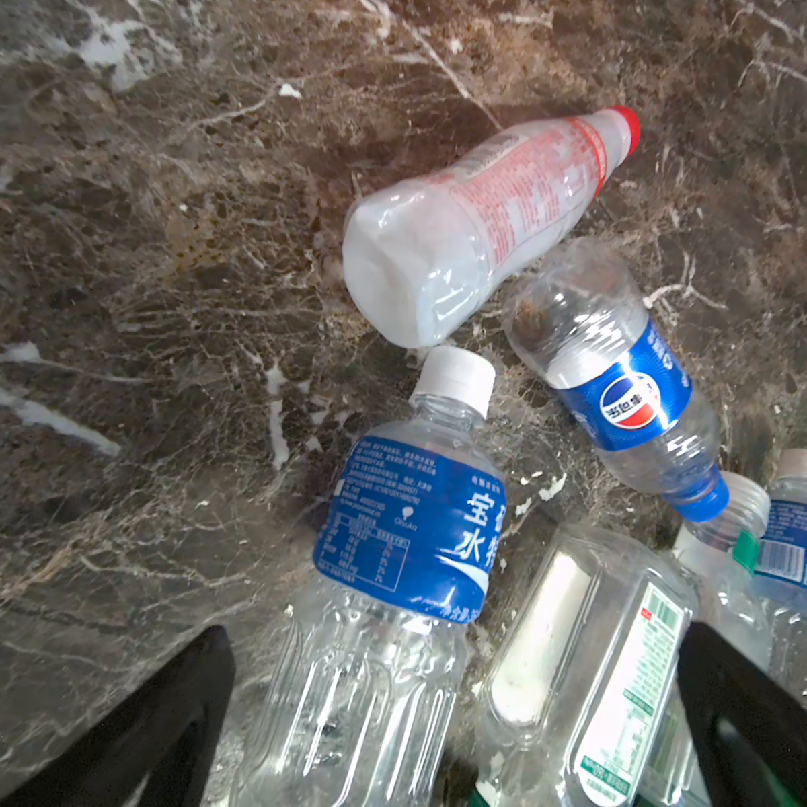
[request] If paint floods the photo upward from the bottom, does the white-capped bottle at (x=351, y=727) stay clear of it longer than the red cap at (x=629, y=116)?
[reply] no
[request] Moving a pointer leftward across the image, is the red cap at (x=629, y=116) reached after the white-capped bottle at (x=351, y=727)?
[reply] no
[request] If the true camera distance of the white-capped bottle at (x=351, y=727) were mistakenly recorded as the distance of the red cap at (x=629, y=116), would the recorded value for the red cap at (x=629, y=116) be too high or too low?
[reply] too low
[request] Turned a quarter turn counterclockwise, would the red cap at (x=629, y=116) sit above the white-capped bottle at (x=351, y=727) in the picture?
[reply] yes
